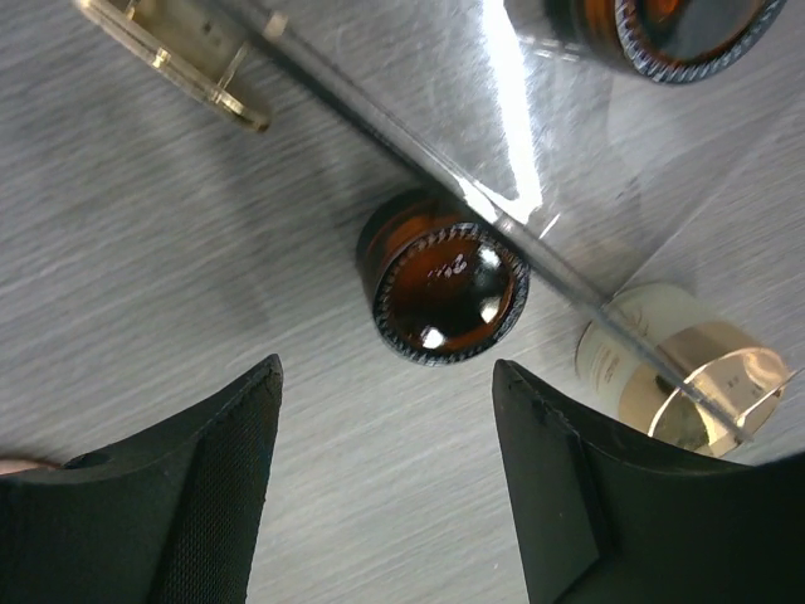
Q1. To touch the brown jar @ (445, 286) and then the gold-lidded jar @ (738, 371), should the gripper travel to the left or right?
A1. right

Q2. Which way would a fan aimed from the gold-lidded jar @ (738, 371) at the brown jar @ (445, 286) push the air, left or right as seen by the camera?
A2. left

